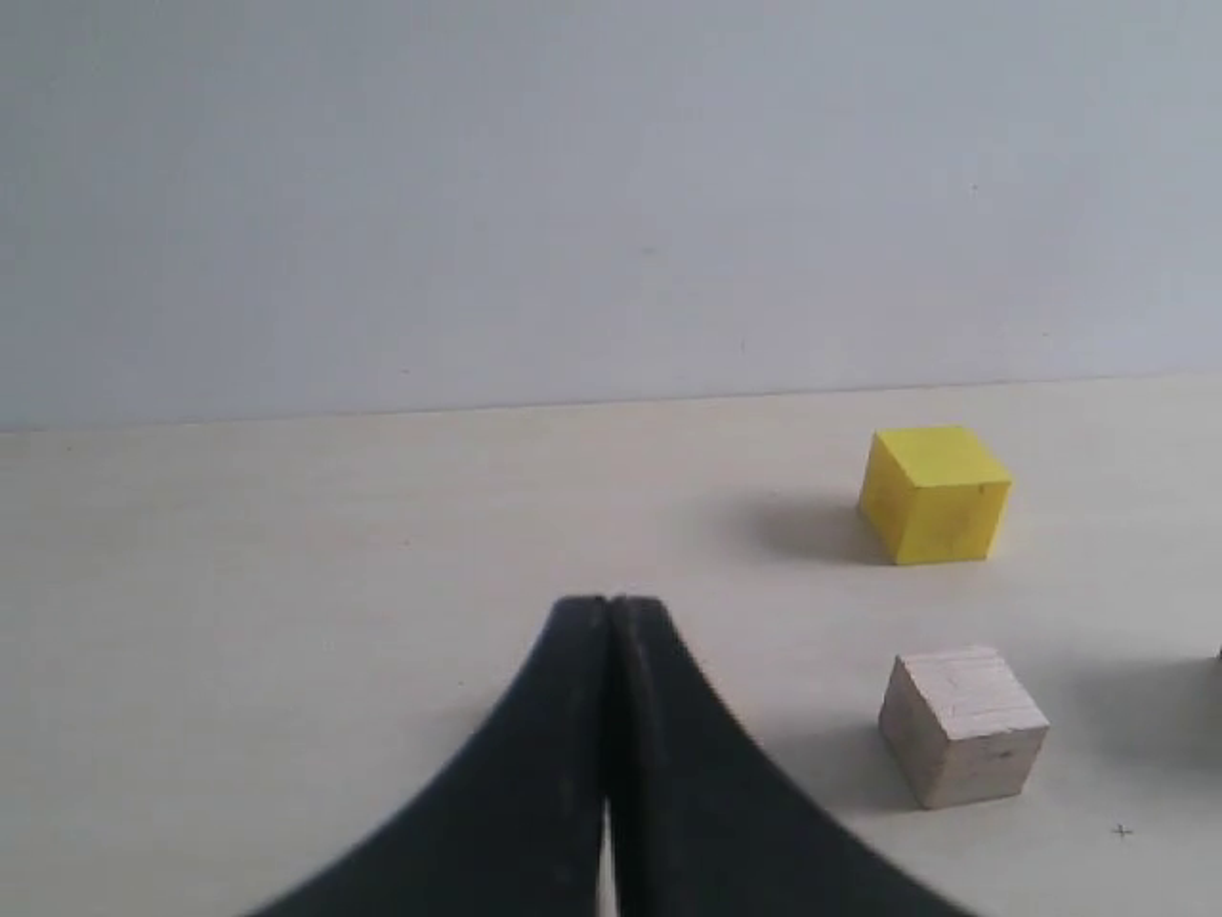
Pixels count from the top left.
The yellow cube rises 6.2 cm from the table.
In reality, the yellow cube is 9.1 cm wide.
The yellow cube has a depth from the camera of 54.5 cm.
